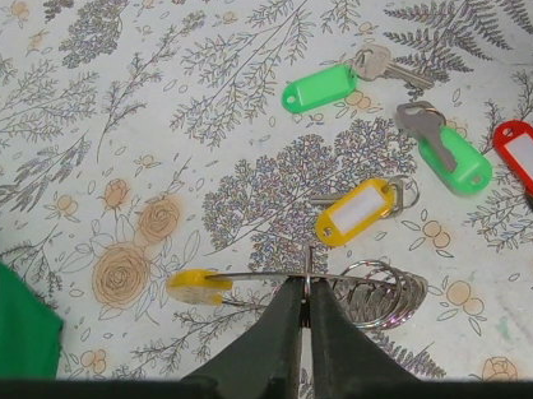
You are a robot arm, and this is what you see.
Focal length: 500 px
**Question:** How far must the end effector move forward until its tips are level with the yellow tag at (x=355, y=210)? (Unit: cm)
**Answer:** About 10.0 centimeters

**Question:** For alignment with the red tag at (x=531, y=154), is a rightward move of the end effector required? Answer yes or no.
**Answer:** Yes

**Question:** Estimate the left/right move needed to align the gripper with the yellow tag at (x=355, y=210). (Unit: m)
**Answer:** Right: 0.025 meters

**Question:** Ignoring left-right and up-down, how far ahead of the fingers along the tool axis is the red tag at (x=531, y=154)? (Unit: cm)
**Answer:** About 11.4 centimeters

